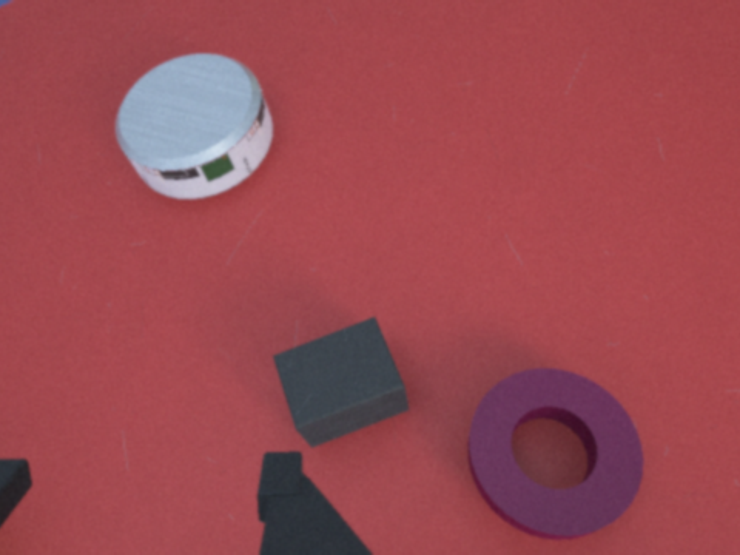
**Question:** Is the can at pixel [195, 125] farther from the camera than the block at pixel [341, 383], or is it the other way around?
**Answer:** the can

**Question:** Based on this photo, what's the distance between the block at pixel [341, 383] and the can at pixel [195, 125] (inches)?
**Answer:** 6.6in

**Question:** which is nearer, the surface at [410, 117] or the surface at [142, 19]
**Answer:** the surface at [410, 117]

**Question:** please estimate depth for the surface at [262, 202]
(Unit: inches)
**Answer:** 13.2in

